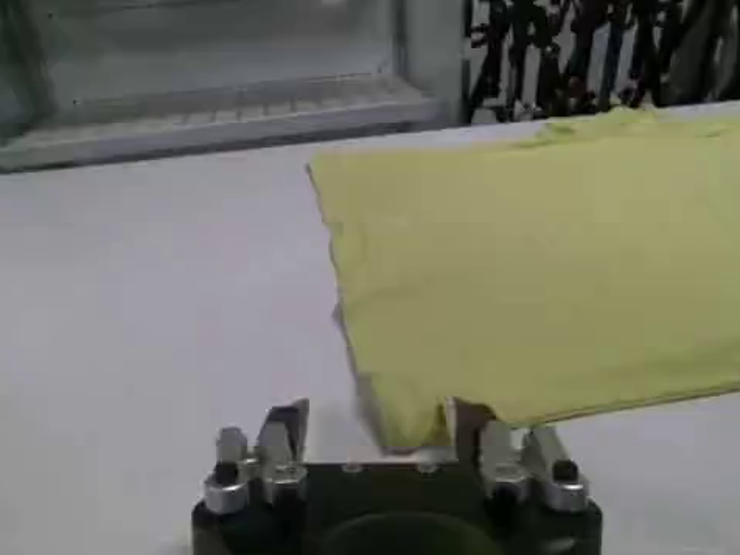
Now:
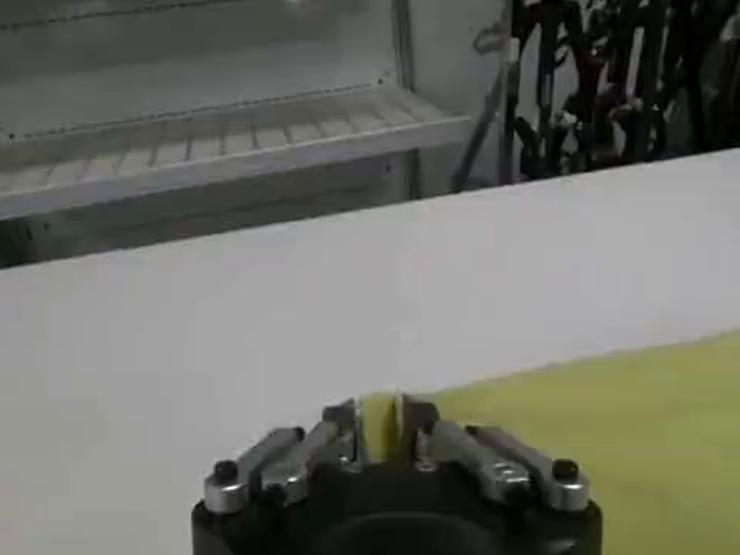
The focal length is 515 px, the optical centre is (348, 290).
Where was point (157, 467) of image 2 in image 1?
[168, 231]
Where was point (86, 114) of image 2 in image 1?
[135, 87]
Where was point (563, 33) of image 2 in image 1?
[532, 31]
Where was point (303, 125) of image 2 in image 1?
[306, 100]
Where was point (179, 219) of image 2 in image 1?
hidden
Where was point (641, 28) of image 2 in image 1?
[602, 30]
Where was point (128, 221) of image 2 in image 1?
hidden
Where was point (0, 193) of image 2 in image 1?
[68, 140]
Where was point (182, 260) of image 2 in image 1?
[195, 162]
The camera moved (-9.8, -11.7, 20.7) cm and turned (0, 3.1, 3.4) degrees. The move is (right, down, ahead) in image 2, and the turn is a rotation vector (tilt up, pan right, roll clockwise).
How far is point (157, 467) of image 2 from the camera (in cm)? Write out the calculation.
In image 1: (168, 231)
Lens distortion: small
Corrected for the turn = (168, 231) rotated by (0, -3.1, -3.4) degrees = (133, 242)
Parallax in y = 242 - 467 = -225 px
Pixels from centre = 242 - 290 = -48 px
Depth = (focal length × move down - pixels from centre × move ahead) / parallax = (515 × (-11.7) - (-48) × 20.7) / (-225) = (-6025.5 - (-993.6)) / (-225) = -5031.9 / (-225) = 22.4 cm
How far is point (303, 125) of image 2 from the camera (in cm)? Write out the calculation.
In image 1: (306, 100)
Lens distortion: small
Corrected for the turn = (306, 100) rotated by (0, -3.1, -3.4) degrees = (267, 102)
Parallax in x = 267 - 303 = -36 px
Pixels from centre = 267 - 348 = -81 px
Depth = (focal length × move right - pixels from centre × move ahead) / parallax = (515 × (-9.8) - (-81) × 20.7) / (-36) = (-5047 - (-1676.7)) / (-36) = -3370.3 / (-36) = 93.6 cm
